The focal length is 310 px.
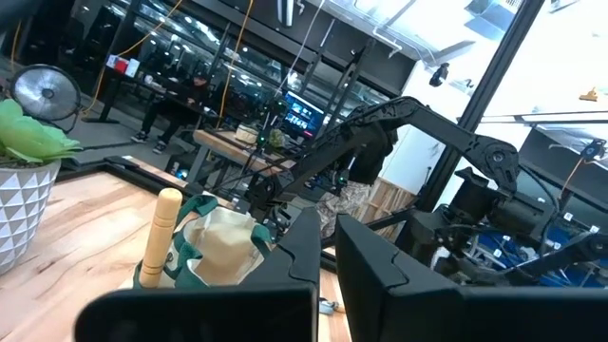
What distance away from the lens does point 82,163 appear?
2.215ft

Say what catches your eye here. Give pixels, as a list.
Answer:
- wooden handle (162, 237)

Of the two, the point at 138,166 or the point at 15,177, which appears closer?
the point at 15,177

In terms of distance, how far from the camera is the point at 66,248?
419 millimetres

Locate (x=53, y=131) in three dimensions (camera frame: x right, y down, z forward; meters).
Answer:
(-0.289, -0.049, 0.349)

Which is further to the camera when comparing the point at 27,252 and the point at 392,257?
the point at 27,252

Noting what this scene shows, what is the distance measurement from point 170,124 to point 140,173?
341.1 cm

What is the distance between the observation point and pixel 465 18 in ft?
8.72

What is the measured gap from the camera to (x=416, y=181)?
4516 millimetres

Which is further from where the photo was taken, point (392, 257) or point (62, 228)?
point (62, 228)

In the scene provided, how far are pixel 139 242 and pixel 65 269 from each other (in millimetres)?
134

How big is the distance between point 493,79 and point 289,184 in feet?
1.80

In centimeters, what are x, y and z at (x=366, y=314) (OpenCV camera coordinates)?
(1.4, 3.2, 6.9)

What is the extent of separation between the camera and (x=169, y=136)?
386.9cm

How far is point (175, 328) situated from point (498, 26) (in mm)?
3285

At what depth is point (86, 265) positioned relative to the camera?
0.41m

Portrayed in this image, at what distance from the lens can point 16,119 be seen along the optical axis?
325mm

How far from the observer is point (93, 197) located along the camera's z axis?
58.8 cm
